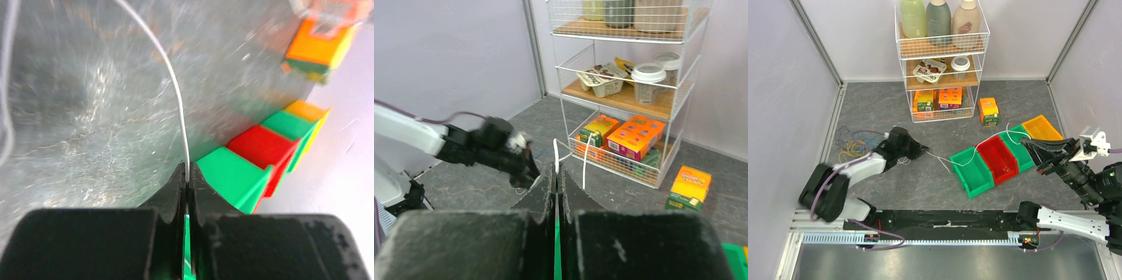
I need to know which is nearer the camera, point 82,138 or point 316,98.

point 82,138

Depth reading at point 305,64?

approx. 34.9 centimetres

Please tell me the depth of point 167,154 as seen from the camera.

approx. 23.6 centimetres

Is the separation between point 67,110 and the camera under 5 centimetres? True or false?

false

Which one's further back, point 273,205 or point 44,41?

point 273,205

